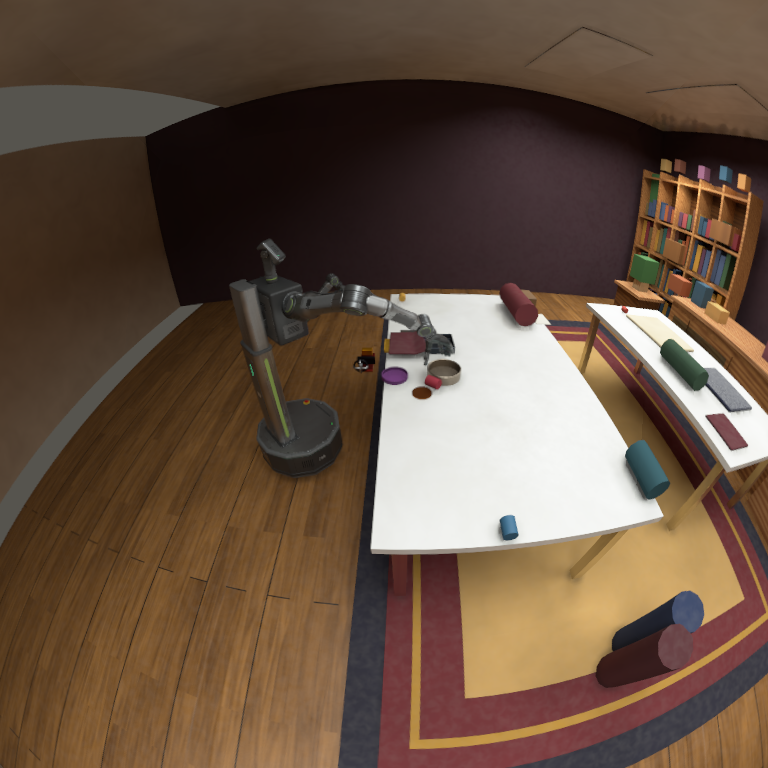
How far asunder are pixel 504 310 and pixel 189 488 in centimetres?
272.5

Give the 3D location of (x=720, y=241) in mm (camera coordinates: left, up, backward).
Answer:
(-3846, 1629, -2097)

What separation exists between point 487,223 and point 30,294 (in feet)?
19.802

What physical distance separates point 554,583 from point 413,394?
1.289 m

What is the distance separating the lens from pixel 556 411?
1.454m

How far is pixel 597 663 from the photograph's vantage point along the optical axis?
95.2cm

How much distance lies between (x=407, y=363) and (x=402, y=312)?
1.959 ft

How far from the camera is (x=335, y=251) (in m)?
4.634

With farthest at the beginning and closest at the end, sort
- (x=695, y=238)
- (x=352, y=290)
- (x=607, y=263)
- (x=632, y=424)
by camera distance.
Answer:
(x=607, y=263) > (x=695, y=238) > (x=632, y=424) > (x=352, y=290)

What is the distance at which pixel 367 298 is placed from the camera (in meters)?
1.195

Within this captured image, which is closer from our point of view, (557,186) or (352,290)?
(352,290)

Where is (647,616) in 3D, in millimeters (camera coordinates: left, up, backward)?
(-1173, -1035, -870)

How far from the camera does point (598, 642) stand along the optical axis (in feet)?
3.421

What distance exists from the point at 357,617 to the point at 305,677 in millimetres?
418

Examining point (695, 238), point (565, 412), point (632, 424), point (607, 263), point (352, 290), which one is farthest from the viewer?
point (607, 263)

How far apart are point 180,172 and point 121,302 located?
224.5 centimetres

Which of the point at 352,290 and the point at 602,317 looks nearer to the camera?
the point at 352,290

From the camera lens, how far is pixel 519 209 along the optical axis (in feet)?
13.352

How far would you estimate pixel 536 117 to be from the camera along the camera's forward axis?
320.1cm

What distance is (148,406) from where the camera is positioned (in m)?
2.820

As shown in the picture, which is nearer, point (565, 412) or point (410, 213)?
point (565, 412)

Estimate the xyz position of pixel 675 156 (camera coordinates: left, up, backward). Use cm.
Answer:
(-450.6, 351.7, -277.6)

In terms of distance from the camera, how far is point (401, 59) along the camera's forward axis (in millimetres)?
2355
